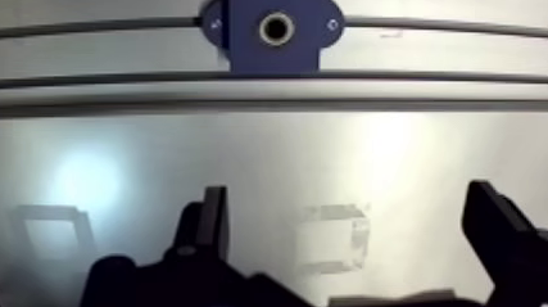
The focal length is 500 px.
Find the depth of the spot at pixel (177, 73). Round it. Reply in plain English.
Roughly 17 inches.
What is the distance between the camera and the spot at pixel (163, 156)? Round it. Reply in plain English.
Depth: 18 inches.
Tell me which of the spot at pixel (42, 144) and the spot at pixel (13, 257) is more distant from the lens. Reply in plain English.
The spot at pixel (13, 257) sits farther back.
